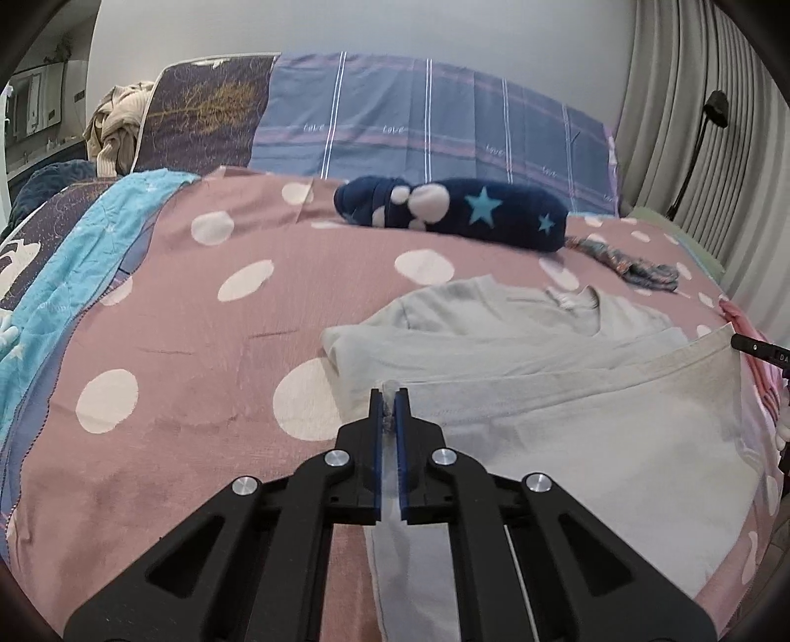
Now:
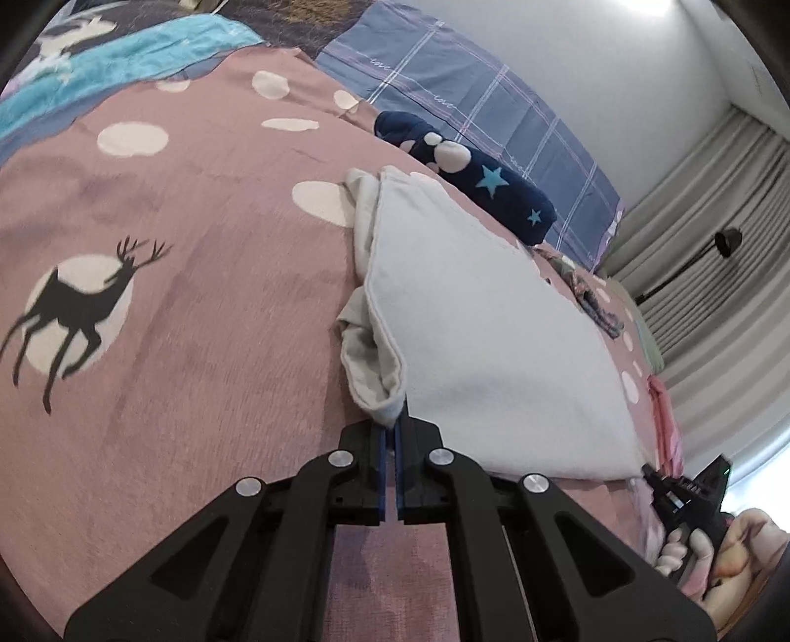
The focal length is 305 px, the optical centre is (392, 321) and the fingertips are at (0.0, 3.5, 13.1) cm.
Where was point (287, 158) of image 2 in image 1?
[252, 354]
